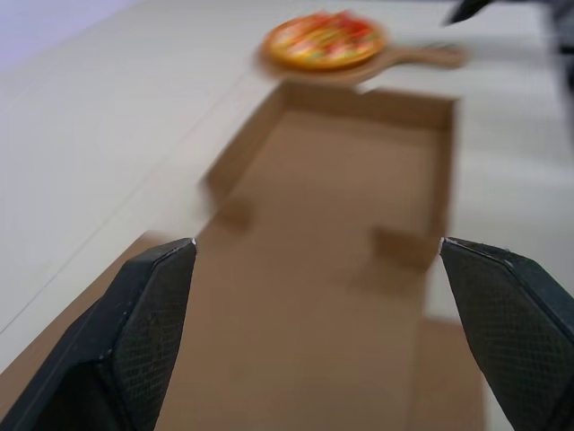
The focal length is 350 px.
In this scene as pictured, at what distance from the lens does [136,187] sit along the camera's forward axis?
0.353m

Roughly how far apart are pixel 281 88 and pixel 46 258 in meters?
0.290

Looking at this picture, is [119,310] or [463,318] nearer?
[119,310]

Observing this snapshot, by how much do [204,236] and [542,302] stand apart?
26.1cm

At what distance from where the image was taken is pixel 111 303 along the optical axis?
0.209 feet

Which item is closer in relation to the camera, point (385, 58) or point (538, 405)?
point (538, 405)

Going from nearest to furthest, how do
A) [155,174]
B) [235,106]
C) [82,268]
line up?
[82,268]
[155,174]
[235,106]

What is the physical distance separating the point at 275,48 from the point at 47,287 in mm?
411

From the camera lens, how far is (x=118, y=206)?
0.336 m

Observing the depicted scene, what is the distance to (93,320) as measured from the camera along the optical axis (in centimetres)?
6.1

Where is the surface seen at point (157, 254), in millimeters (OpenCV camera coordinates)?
(-30, 9, 80)

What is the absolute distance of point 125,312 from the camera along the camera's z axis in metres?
0.061

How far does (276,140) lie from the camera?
14.94 inches

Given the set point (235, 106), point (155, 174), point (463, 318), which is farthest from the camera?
point (235, 106)

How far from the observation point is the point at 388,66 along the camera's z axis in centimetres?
48.4

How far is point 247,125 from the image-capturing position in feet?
1.152

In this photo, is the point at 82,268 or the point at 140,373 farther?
the point at 82,268

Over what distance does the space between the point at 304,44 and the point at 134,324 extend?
525 mm

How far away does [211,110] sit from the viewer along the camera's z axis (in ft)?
1.445

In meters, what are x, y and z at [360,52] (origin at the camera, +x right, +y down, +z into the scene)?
(0.099, -0.224, 0.485)

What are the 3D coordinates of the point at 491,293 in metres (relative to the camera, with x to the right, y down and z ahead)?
(0.044, 0.017, 0.076)

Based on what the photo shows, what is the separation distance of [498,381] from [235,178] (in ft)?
0.947
